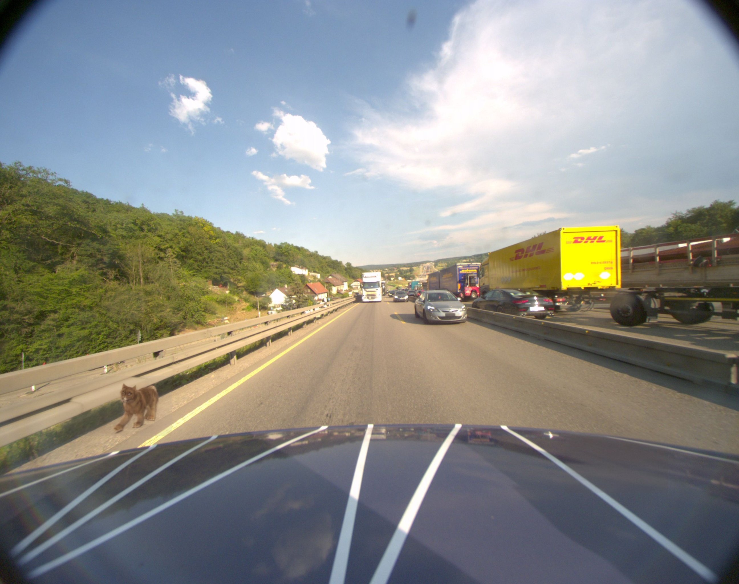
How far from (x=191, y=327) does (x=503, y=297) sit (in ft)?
190

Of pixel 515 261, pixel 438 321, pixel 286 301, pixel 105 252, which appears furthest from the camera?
pixel 286 301

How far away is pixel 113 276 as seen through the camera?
44.5 meters

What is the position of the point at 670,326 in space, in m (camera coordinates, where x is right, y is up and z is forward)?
(10.45, -1.10, 9.06)

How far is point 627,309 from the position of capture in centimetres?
863

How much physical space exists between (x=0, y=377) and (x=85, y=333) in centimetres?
700

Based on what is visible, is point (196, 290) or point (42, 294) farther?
point (196, 290)

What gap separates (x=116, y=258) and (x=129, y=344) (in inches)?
876

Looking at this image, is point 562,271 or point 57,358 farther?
point 57,358

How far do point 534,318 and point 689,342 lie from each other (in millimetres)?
3815

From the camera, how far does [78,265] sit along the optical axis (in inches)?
1554

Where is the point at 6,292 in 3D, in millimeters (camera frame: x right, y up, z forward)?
(-38023, 199, 27079)

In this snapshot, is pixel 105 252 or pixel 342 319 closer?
pixel 342 319

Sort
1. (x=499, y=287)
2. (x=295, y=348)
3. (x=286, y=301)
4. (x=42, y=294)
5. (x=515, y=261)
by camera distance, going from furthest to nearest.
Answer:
(x=286, y=301) > (x=42, y=294) > (x=499, y=287) > (x=515, y=261) > (x=295, y=348)

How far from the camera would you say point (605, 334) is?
8212 mm

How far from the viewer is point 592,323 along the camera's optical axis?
34.1 ft

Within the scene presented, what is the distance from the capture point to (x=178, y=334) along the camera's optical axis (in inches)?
1862

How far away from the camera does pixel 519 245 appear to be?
48.2ft

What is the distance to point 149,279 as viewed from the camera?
173 ft

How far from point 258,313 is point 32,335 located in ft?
151

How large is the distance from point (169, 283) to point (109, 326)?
1474 centimetres

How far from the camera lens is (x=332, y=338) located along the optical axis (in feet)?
31.2

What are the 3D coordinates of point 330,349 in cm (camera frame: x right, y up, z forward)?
(-119, -160, 757)
